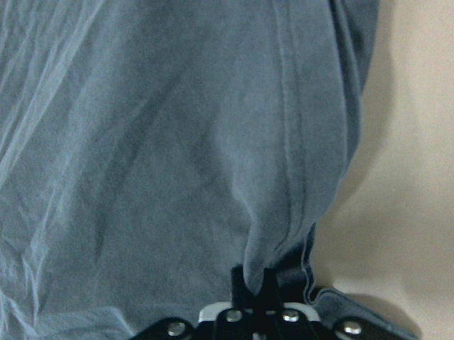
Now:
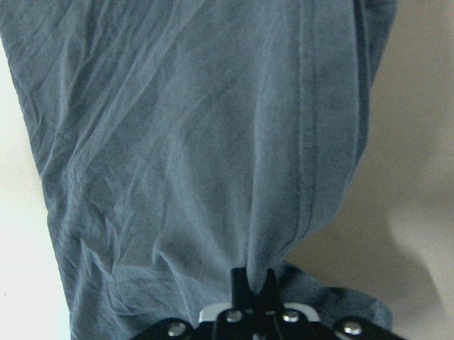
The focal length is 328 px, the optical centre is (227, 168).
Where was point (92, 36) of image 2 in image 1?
out of view
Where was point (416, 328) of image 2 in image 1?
out of view
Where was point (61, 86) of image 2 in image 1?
out of view
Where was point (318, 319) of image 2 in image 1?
on the gripper
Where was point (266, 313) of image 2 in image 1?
on the gripper
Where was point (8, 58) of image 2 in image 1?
out of view
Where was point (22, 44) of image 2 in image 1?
out of view
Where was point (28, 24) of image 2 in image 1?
out of view
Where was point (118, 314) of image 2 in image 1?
out of view
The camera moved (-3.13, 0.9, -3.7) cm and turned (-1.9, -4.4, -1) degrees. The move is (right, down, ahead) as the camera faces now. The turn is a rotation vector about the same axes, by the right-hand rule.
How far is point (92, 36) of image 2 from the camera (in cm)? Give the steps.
Match in image 1: out of view, so can't triangulate
Depth ≈ 27.8 cm
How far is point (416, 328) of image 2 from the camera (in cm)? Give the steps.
Match in image 1: out of view, so can't triangulate
Depth ≈ 16.7 cm
